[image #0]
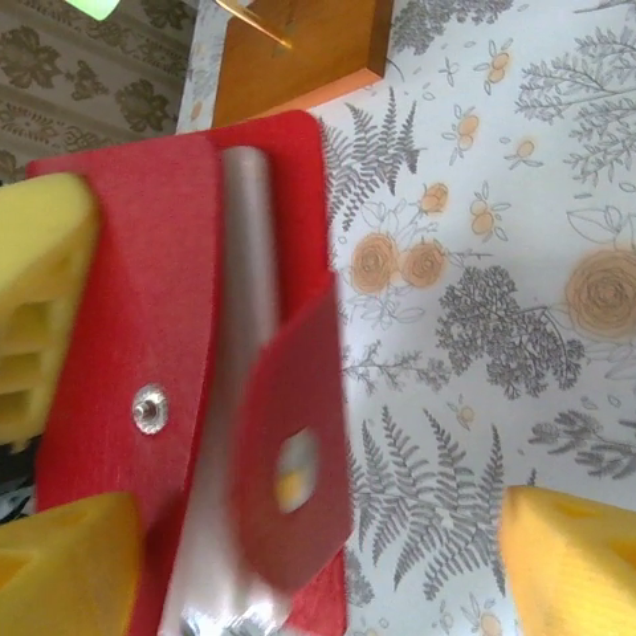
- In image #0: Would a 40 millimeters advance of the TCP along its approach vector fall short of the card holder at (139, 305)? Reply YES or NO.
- NO
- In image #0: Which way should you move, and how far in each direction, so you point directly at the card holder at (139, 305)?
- Needs 36 millimeters to the left and 30 millimeters up to point at the card holder at (139, 305).
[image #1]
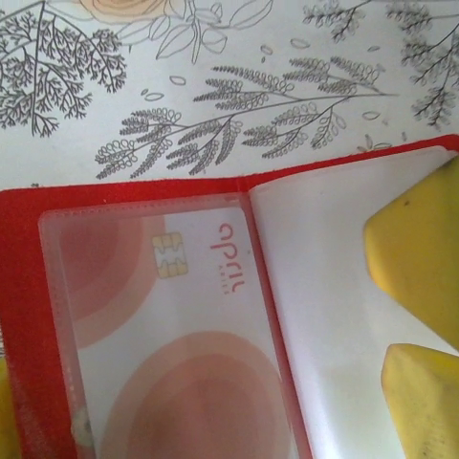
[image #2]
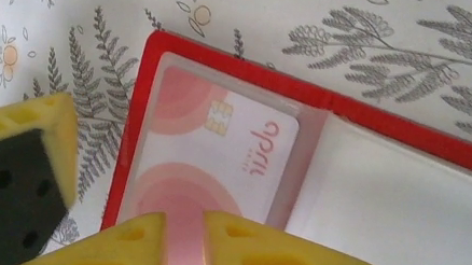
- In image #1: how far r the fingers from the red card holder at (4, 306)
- 51 millimeters in a straight line.
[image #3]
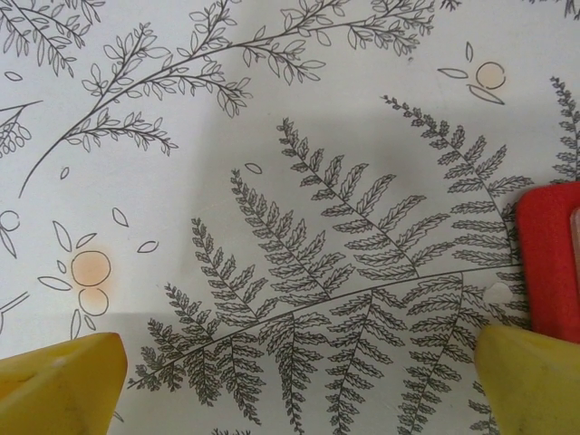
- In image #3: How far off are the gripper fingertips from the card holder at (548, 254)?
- I'd put it at 68 millimeters.
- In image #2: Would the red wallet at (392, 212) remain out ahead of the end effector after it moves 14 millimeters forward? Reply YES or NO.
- YES
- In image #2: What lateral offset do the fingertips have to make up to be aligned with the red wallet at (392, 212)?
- Something like 63 millimeters to the right.
